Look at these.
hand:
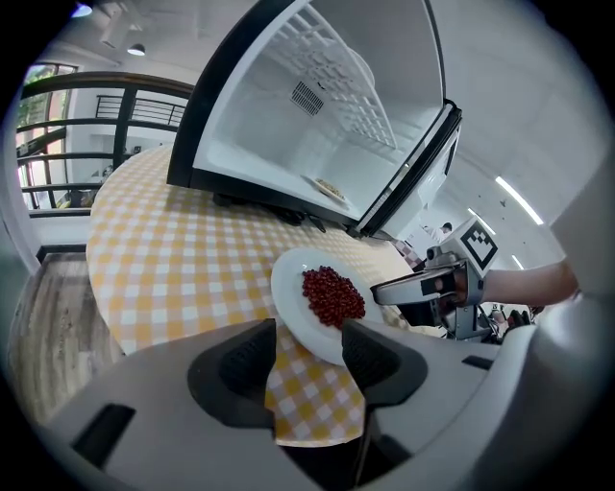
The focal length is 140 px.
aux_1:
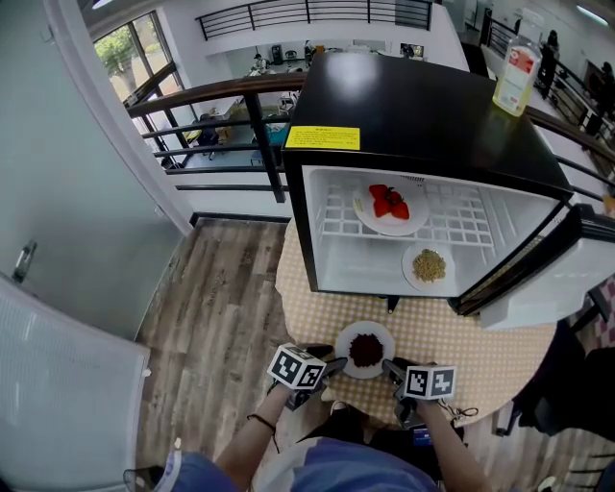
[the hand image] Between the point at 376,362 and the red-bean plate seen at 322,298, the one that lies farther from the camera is the red-bean plate seen at 322,298.
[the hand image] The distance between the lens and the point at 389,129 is 24.2 cm.
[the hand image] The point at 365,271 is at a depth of 28.2 cm.
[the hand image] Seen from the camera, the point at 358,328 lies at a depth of 9.1 cm.
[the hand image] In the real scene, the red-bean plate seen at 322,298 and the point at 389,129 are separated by 36.3 cm, point to point.
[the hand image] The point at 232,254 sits 14.2 cm from the camera.
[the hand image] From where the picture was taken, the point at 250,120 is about 23.9 cm away.
